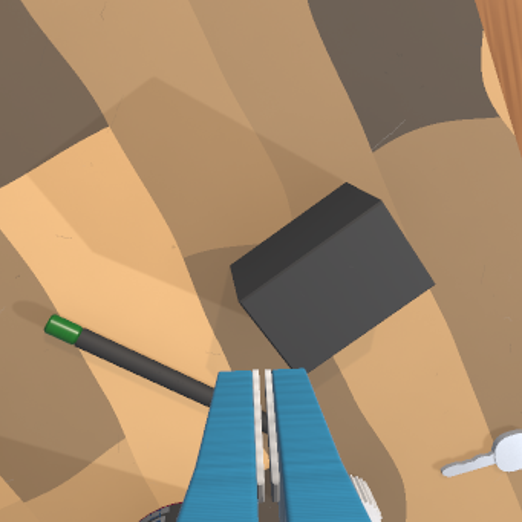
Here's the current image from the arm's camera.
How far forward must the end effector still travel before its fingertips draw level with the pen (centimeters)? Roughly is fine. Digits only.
10
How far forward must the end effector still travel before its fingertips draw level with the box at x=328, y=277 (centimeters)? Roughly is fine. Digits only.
9
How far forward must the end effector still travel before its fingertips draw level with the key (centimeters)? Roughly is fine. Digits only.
10
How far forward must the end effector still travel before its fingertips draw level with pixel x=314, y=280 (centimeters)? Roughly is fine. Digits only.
9
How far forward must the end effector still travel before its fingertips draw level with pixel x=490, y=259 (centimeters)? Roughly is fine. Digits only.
14
